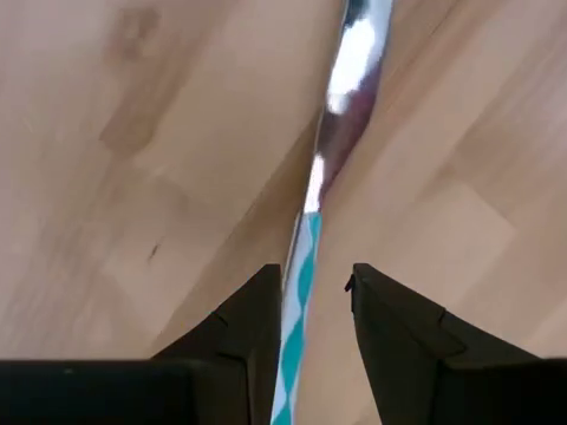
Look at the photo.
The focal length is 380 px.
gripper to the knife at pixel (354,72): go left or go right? right
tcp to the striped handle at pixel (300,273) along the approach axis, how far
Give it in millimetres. 13
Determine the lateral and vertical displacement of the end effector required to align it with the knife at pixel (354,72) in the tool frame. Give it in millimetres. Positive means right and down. [11, -57]
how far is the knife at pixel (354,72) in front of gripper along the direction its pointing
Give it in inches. 0.7
